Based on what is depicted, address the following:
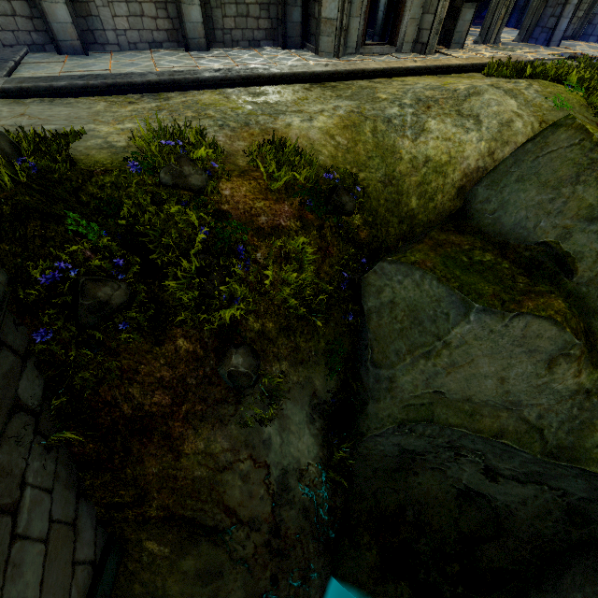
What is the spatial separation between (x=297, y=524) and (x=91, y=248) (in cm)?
603

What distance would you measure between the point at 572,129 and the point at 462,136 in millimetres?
1956

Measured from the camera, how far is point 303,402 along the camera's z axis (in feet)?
17.7

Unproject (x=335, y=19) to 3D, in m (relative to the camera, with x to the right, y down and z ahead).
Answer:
(1.08, -8.21, 8.77)

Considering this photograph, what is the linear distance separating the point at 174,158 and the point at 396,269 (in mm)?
4014

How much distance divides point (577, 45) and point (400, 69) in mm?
11070

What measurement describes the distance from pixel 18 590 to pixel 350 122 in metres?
8.18

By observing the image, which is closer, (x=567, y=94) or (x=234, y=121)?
(x=234, y=121)

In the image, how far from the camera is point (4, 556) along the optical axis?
233 cm

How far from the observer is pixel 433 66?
8.97 m

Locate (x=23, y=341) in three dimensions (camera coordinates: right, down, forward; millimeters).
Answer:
(-2978, 460, 3236)

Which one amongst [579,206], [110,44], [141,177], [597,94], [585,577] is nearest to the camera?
[141,177]

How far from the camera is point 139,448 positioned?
4.14 m

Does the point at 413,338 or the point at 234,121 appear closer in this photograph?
the point at 413,338

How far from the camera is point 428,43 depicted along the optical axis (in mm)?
10305

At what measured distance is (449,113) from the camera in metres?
6.77

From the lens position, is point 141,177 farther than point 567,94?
No

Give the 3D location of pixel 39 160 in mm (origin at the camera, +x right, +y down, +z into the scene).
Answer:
(-3077, -1647, 3549)

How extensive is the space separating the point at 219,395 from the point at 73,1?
1147cm

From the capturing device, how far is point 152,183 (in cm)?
445

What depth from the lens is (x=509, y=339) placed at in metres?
4.46

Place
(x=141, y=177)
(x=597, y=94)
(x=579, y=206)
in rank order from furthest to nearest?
(x=597, y=94)
(x=579, y=206)
(x=141, y=177)

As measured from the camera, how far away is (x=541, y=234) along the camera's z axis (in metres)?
5.02
